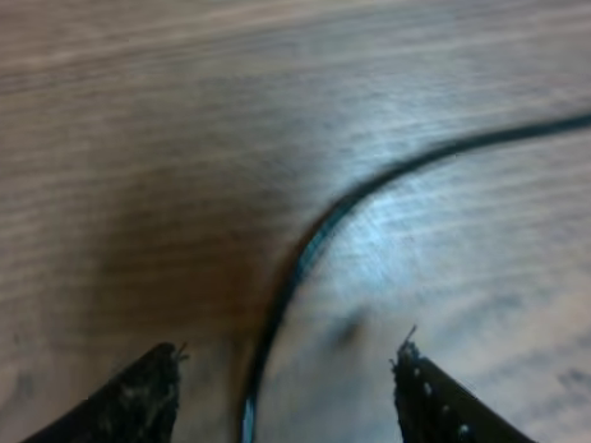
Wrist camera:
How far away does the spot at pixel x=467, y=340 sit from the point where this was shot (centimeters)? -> 12.4cm
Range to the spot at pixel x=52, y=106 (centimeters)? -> 12.5cm
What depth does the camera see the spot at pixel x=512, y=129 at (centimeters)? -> 12.5cm
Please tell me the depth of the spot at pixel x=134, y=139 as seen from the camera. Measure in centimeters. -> 12.5cm
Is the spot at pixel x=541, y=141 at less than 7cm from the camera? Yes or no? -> no
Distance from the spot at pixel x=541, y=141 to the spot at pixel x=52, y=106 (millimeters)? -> 149mm
